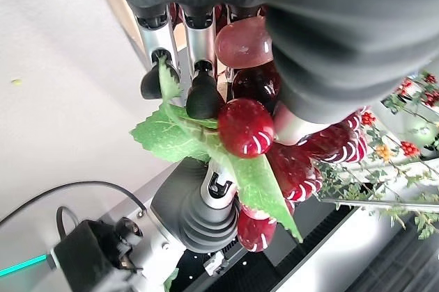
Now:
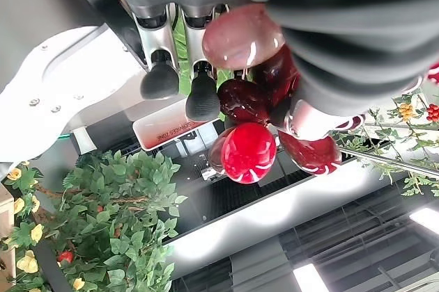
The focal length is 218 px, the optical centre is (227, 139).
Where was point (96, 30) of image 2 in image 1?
moved
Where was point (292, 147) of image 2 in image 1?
moved
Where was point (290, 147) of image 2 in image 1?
moved
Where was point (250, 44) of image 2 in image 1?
moved
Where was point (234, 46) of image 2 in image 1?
moved
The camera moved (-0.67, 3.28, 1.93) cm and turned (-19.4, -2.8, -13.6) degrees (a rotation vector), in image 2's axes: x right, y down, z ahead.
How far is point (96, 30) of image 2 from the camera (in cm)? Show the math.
In image 1: it moved, so can't triangulate
Depth by eye ≈ 9.3 cm
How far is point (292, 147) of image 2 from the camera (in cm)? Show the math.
In image 1: it moved, so can't triangulate
Depth by eye ≈ 11.7 cm
